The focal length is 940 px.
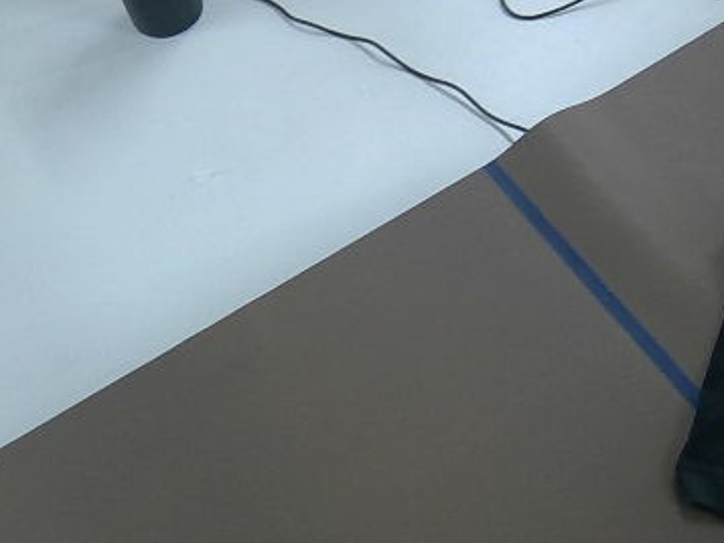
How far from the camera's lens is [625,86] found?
65.4cm

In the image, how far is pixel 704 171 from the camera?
2.005ft

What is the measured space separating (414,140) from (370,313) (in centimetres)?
24.6

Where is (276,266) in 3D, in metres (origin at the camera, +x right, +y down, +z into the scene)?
(-0.065, -0.004, 0.728)

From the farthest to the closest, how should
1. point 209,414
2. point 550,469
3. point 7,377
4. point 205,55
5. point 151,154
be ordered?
point 205,55 → point 151,154 → point 7,377 → point 209,414 → point 550,469

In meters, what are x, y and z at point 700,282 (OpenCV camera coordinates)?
(0.207, 0.007, 0.569)

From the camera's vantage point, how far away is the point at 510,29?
0.841 metres

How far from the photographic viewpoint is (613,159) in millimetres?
623

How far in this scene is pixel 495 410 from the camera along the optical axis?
54.0 cm

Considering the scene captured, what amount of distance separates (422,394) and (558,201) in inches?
6.31

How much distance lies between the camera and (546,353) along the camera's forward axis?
555mm

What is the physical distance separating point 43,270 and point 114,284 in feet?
0.202

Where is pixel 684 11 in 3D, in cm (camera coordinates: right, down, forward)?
(28.5, -23.0, 83.2)

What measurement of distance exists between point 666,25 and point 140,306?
508 mm

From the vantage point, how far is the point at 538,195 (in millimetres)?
613

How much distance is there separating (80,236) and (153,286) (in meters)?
0.085

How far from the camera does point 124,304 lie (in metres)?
0.722

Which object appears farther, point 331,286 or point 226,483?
point 331,286

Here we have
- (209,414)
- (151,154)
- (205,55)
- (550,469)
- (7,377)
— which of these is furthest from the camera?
(205,55)

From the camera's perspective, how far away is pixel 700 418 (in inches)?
20.49

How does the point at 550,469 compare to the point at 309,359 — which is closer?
the point at 550,469

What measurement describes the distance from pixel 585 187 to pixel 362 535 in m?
0.267

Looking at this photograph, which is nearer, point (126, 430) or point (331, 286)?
point (126, 430)
